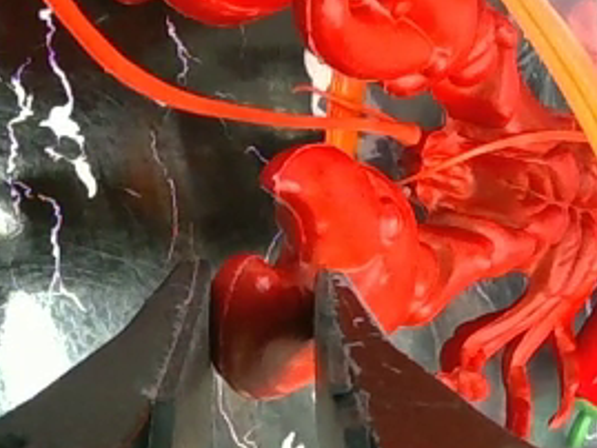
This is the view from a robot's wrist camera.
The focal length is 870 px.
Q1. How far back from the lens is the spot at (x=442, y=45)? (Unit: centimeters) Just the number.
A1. 16

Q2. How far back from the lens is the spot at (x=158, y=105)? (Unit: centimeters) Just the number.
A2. 25

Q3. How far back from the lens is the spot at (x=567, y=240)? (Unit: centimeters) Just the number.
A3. 20

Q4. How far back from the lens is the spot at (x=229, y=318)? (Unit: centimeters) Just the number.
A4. 14

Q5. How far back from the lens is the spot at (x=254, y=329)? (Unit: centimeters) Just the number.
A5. 14

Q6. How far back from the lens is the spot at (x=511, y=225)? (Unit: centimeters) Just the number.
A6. 19

